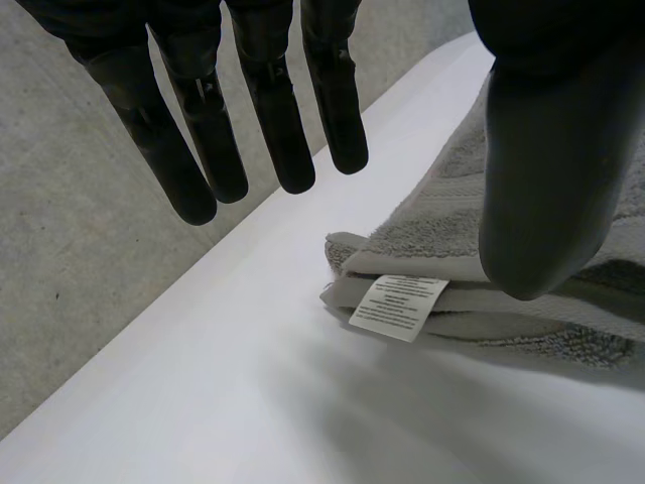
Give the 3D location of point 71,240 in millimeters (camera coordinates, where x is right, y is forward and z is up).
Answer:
(-361, 561, 7)

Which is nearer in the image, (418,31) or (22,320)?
(22,320)

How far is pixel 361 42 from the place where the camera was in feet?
2.57

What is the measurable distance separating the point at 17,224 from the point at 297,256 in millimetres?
386

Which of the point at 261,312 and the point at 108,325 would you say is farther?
the point at 108,325

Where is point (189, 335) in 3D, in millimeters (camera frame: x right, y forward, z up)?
(-160, 473, -108)

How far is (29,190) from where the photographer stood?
20.90 inches

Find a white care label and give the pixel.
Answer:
[398, 306]

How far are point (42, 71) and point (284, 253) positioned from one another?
16.12 inches

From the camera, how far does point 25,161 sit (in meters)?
0.53

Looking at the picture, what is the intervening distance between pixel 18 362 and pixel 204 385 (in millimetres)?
344

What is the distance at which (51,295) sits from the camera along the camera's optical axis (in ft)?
1.82

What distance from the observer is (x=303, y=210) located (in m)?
0.57

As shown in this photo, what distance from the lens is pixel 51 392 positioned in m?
0.56

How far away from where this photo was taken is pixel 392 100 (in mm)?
733

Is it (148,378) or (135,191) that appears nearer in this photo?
(148,378)

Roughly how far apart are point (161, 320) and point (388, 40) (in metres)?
0.69

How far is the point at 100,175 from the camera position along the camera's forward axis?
572mm
